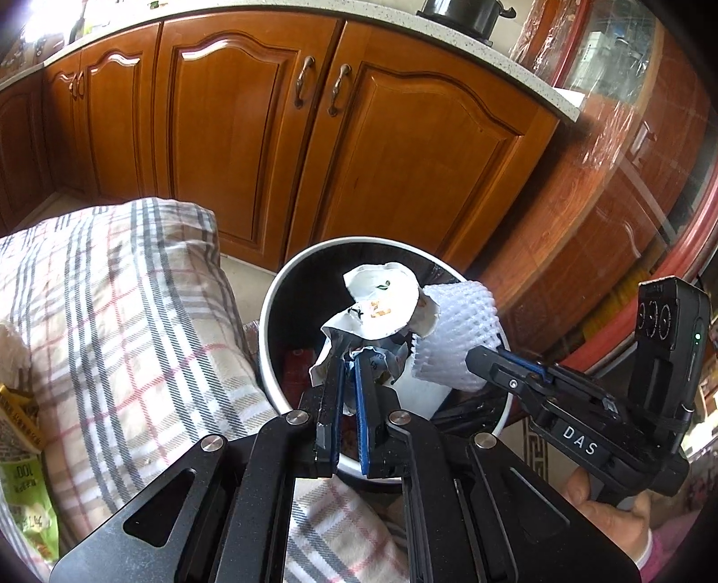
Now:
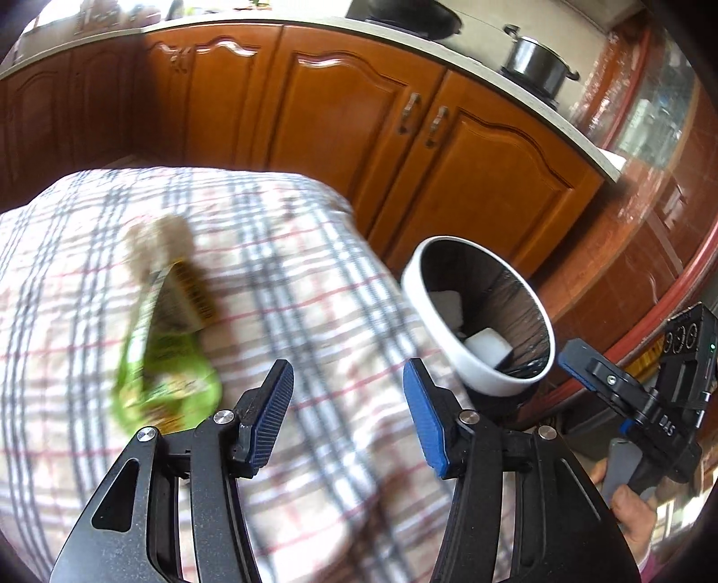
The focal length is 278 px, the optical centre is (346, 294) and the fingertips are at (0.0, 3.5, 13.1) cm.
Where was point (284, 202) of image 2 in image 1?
[111, 255]
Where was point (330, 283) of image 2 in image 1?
[145, 372]
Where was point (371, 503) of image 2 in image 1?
out of view
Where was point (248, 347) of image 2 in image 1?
[79, 470]
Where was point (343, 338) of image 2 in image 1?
[164, 452]
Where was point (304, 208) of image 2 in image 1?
[128, 259]
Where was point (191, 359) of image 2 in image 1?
[38, 489]
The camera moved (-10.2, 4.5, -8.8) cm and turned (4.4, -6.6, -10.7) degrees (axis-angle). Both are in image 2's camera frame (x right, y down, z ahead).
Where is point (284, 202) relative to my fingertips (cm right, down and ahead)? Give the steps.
Same point in image 1: (111, 255)
Lens distortion: too large to triangulate
Depth by eye ≈ 27.8 cm
Right of the camera ≈ -6.6 cm
Down from the camera ≈ -9.8 cm
From the fingertips = (right, down, depth) − fingertips = (-6.6, -9.8, 27.8) − (0.0, 3.5, 13.1) = (-6.6, -13.3, 14.7) cm
Would the fingertips close on that exact spot? no
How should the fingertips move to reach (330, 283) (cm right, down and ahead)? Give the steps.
Same point in image 1: (145, 372)
Lens distortion: too large to triangulate
Depth by eye ≈ 22.9 cm
Right of the camera = (x − centre x) × depth ÷ focal length = (330 − 346) × 22.9 ÷ 278 = -1.3 cm
Down from the camera = (y − centre y) × depth ÷ focal length = (283 − 294) × 22.9 ÷ 278 = -0.9 cm
From the fingertips = (right, down, depth) − fingertips = (-1.3, -0.9, 22.9) − (0.0, 3.5, 13.1) = (-1.3, -4.4, 9.8) cm
Would the fingertips close on that exact spot? no
